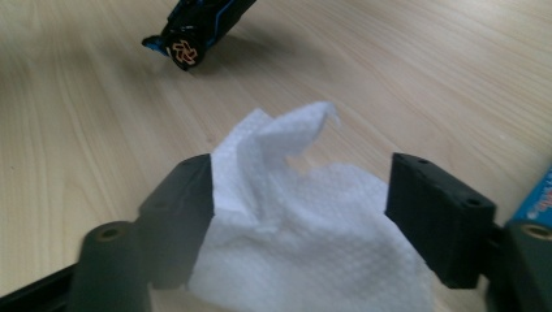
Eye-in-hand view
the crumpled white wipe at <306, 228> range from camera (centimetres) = 12.3
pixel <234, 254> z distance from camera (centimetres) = 12.7
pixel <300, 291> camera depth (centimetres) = 11.6
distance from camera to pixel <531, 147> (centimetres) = 14.7
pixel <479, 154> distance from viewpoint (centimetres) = 14.7
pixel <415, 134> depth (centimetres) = 15.8
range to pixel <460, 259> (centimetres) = 6.7
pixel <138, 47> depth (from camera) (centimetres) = 23.0
